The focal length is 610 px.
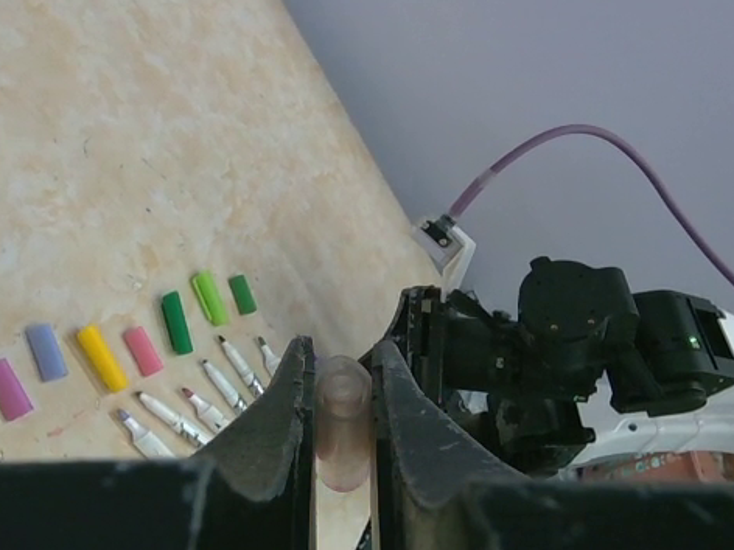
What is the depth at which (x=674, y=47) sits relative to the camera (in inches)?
27.03

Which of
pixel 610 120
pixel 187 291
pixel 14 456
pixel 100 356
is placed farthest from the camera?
pixel 610 120

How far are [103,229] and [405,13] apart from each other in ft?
1.708

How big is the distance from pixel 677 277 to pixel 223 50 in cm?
61.5

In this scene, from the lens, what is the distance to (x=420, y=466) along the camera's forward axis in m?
0.075

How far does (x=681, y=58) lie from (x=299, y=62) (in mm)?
434

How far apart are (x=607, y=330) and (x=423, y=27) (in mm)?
507

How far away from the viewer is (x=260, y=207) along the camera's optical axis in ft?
1.785

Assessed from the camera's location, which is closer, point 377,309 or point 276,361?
point 276,361

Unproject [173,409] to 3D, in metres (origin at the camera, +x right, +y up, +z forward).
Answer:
(-0.123, -0.086, 0.382)

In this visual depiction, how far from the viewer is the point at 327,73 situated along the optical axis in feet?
2.671

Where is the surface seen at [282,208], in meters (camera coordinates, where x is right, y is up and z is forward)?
(-0.080, 0.062, 0.572)

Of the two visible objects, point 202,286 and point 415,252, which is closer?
point 202,286

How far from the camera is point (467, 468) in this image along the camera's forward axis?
0.075m

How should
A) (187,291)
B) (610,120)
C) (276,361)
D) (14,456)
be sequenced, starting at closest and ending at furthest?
(14,456) < (187,291) < (276,361) < (610,120)

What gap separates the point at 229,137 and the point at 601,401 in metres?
0.404

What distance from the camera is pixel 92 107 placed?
0.422 m

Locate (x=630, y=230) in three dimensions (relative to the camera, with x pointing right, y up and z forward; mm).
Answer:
(335, 56, 782)

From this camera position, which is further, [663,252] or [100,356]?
[663,252]

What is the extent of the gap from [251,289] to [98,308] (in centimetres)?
14.4

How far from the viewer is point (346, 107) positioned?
0.826 meters

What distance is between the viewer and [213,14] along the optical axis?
601mm

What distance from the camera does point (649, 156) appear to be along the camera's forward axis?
2.428ft
